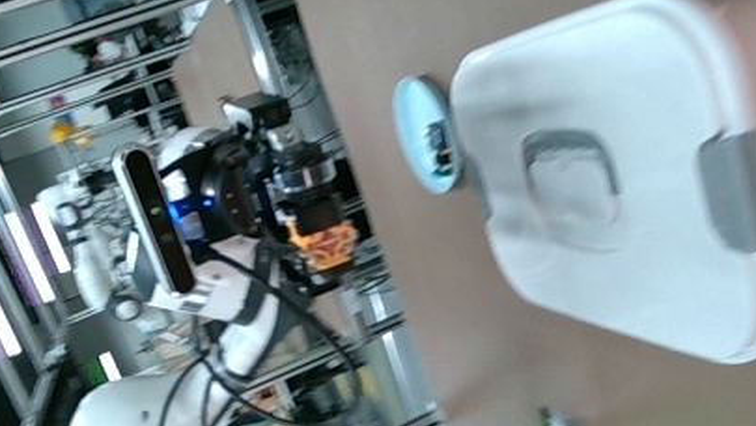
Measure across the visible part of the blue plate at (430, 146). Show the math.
True size ≈ 18.0 cm
Edge pixels: (413, 78), (440, 192)
Apparent size = √((440 − 413)² + (192 − 78)²) = 117 px
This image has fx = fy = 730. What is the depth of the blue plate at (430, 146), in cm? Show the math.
Distance from the camera = focal length × true size ÷ apparent size = 730 × 18.0 ÷ 117 = 112.3 cm
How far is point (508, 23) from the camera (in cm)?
81.5
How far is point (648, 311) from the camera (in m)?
0.503
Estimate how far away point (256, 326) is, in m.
0.549
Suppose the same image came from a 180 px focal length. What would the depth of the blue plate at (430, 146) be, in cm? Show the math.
Distance from the camera = focal length × true size ÷ apparent size = 180 × 18.0 ÷ 117 = 27.7 cm
